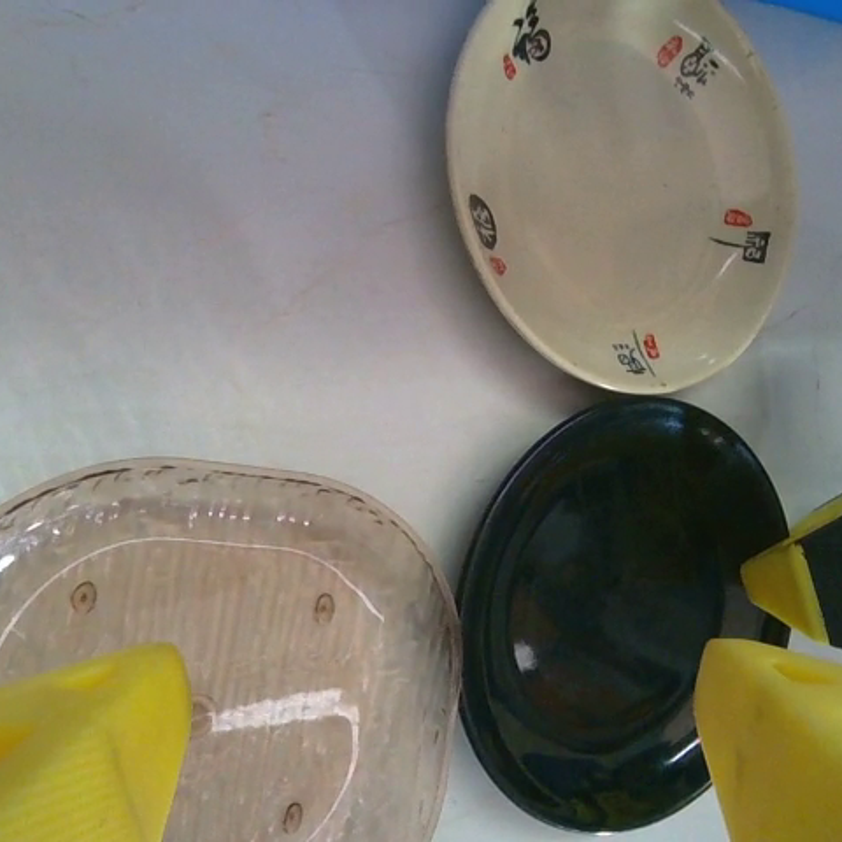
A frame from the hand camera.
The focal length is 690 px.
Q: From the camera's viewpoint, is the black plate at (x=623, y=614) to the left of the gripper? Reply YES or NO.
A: NO
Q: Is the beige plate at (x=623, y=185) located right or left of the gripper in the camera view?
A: right
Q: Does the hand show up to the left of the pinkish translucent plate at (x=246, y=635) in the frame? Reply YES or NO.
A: NO
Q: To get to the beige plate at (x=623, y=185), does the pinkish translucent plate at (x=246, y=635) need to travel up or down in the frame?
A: up
